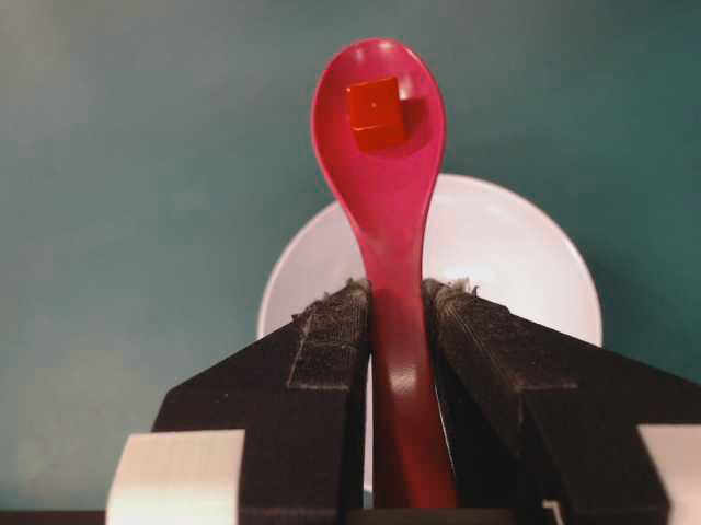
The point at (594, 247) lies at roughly 391 millimetres from the camera.
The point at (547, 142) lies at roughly 421 millimetres from the camera.
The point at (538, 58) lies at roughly 446 millimetres from the camera.
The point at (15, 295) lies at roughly 442 millimetres from the camera.
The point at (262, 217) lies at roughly 435 millimetres from the camera.
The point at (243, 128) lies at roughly 464 millimetres from the camera.
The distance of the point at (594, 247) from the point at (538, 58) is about 134 millimetres.
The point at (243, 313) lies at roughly 411 millimetres from the camera.
